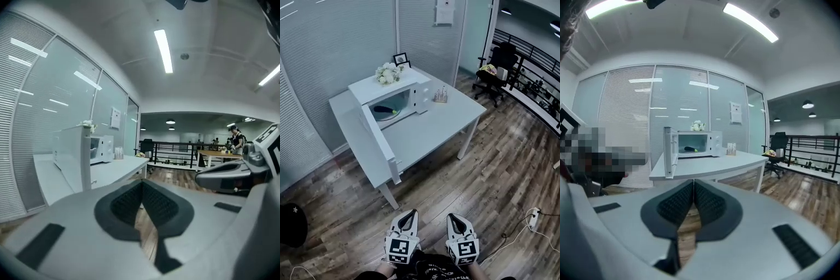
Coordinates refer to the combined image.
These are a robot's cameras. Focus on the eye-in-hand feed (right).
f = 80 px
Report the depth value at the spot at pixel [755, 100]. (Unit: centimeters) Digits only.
202.1
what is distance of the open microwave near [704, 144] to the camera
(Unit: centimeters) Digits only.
86.7
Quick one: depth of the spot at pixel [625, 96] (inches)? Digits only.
40.2
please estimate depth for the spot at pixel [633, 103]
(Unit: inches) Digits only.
42.9
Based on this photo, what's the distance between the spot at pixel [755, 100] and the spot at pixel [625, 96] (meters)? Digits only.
3.109
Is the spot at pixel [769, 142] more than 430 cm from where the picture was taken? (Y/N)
N
